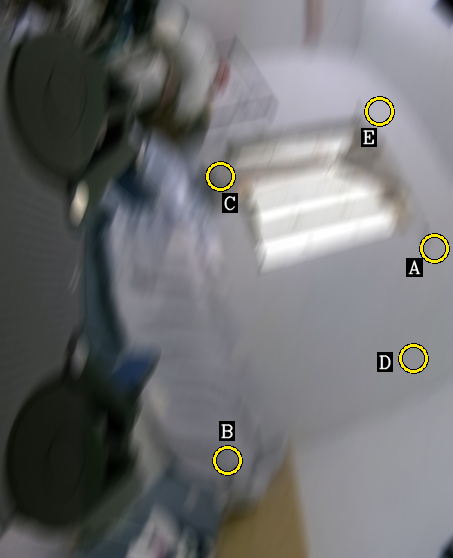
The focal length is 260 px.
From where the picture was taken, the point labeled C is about 5.0ft away.
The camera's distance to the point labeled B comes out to 2.6ft.
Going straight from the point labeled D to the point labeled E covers 6.5ft.
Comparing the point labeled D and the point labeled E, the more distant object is the point labeled E.
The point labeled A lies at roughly 4.4ft from the camera.
